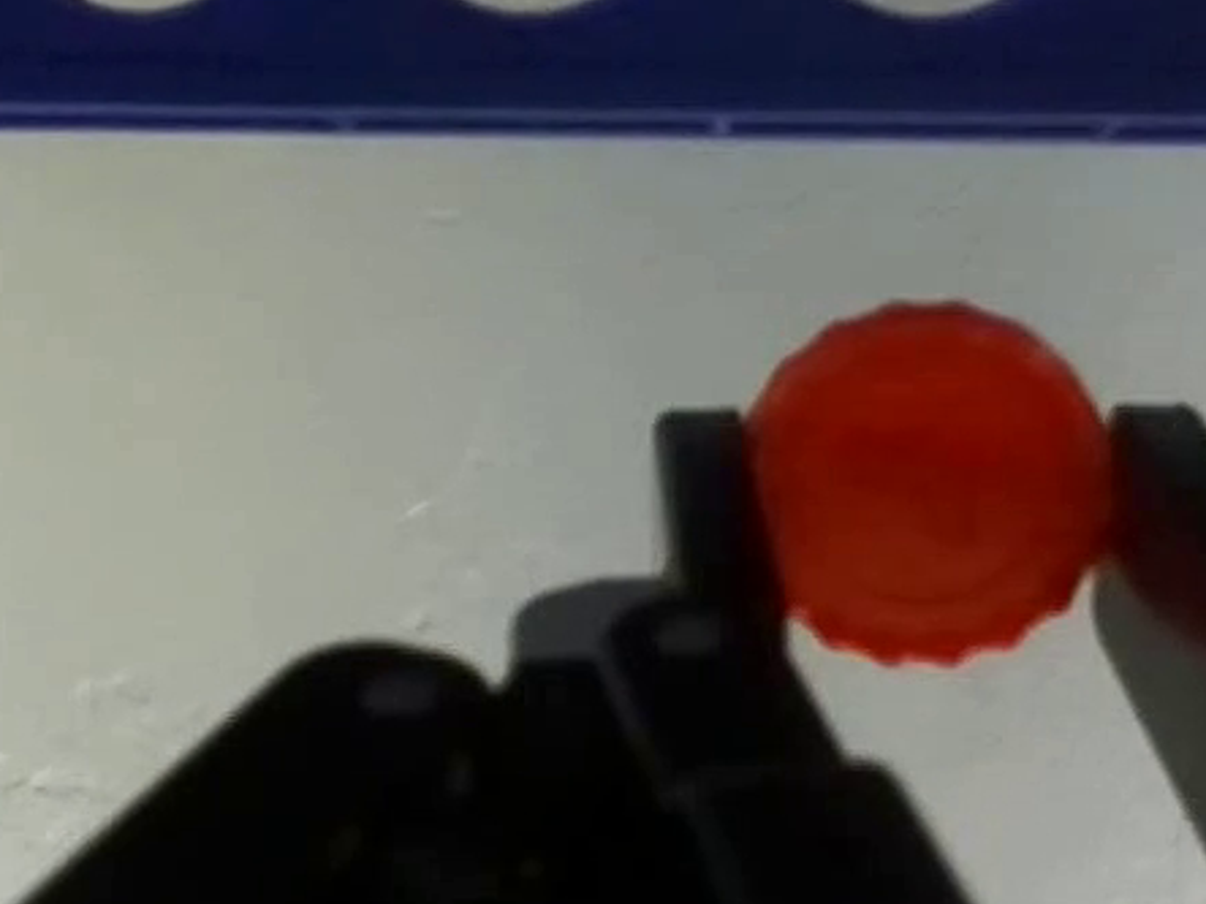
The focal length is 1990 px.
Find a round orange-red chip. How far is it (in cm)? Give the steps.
Position in the image: (924, 416)
Edge pixels: (892, 306), (977, 649)
Span in the image = √((977 - 892)² + (649 - 306)²) = 353 px
Actual span ≈ 2.8 cm
Depth = focal length × actual span / span in the image = 1990 × 2.8 / 353 = 15.8 cm
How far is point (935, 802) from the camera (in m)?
0.33
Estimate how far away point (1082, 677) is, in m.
0.33
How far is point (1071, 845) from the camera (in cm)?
32.7
